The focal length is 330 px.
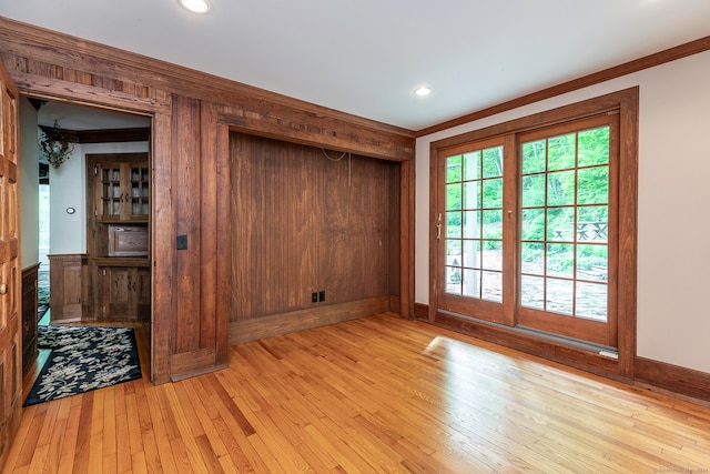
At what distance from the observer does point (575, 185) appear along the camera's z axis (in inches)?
120

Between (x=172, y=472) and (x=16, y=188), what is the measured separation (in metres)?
1.94

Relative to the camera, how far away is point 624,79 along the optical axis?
2.66 m

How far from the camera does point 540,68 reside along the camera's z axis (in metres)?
2.68

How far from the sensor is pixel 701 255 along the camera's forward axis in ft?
7.63

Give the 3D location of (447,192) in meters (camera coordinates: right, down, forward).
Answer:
(1.18, -0.57, 4.16)

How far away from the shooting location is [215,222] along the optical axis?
2.85 meters

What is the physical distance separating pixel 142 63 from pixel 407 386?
3.21m

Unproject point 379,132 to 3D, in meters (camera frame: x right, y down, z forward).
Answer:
(0.31, -1.30, 4.07)

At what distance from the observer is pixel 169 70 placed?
8.48 ft

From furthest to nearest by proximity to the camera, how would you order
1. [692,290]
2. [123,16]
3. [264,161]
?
[264,161] > [692,290] > [123,16]

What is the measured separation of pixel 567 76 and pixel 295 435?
350cm

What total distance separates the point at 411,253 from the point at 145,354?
3.21 meters

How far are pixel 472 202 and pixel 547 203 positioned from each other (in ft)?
2.71

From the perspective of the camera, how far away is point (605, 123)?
2842mm

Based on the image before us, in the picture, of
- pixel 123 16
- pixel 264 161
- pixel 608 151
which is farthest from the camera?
pixel 264 161

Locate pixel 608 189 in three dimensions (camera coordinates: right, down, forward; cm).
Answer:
(221, -42, 284)

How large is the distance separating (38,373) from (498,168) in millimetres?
4734

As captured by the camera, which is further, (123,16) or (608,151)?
(608,151)

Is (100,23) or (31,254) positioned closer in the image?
(100,23)

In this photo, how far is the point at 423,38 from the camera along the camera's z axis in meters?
2.24

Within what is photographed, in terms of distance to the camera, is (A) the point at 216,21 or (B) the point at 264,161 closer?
(A) the point at 216,21

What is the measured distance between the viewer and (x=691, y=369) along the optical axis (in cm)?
235
